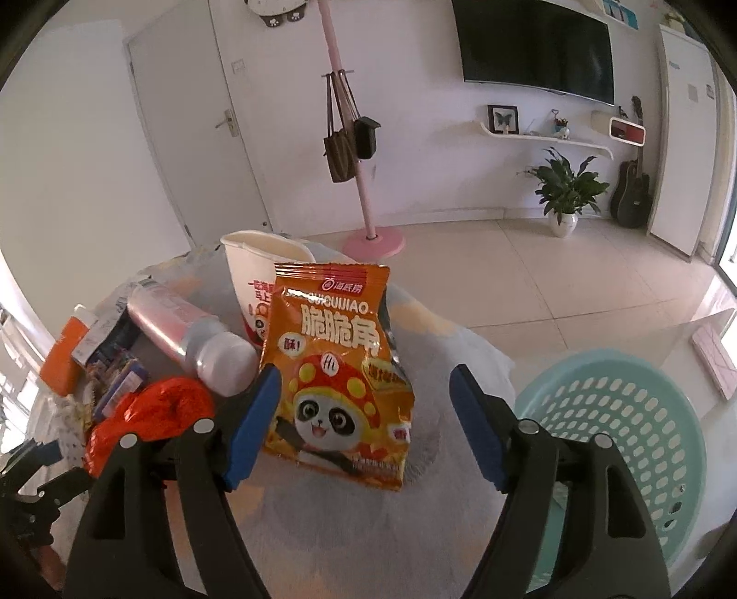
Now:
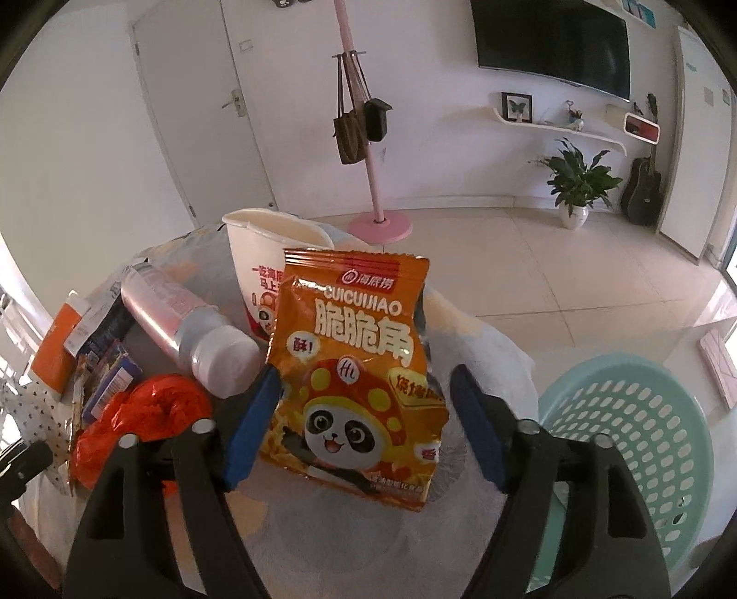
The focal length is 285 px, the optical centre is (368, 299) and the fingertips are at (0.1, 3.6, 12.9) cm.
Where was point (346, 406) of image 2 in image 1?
[329, 395]
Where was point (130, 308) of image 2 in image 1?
[136, 319]
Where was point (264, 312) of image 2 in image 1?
[259, 321]
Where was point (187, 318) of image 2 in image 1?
[192, 326]
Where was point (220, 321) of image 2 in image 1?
[221, 328]
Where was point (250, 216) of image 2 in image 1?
[245, 237]
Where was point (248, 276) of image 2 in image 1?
[245, 290]
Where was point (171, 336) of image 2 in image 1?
[177, 342]
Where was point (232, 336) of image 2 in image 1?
[232, 340]
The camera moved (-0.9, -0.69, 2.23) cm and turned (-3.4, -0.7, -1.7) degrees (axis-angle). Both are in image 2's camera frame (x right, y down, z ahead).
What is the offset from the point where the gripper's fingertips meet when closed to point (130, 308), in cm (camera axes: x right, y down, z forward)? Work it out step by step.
Same point in image 1: (136, 319)
Lens distortion: too large to triangulate
Depth by eye ≈ 17.1 cm
Right of the camera ≈ -19.4 cm
Down from the camera ≈ 0.7 cm
From the fingertips = (right, down, depth) - fingertips = (-19.4, 0.7, 17.1) - (0.1, 3.6, 12.9) = (-19.5, -2.9, 4.2) cm
If I closed now, would that point be between the fingertips? no
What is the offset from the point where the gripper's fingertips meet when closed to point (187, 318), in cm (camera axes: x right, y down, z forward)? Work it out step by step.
Same point in image 1: (192, 326)
Lens distortion: noticeable, but triangulation still works here
With the camera's turn undone = (192, 326) rotated by (3.4, 0.7, 1.7) degrees = (197, 304)
Disparity in y = 304 - 318 = -14 px
Pixels from centre = 304 - 299 = 5 px
Depth = (focal length * move down - pixels from centre * move ahead) / disparity = (285 * (-0.69) - 5 * 2.23) / (-14) = (-196.65 - 11.15) / (-14) = -207.8 / (-14) = 14.8 cm
Right of the camera ≈ -11.0 cm
Down from the camera ≈ 1.2 cm
From the fingertips = (right, down, depth) - fingertips = (-11.0, 1.2, 14.8) - (0.1, 3.6, 12.9) = (-11.1, -2.4, 1.9) cm
If I closed now, would that point be between the fingertips? no
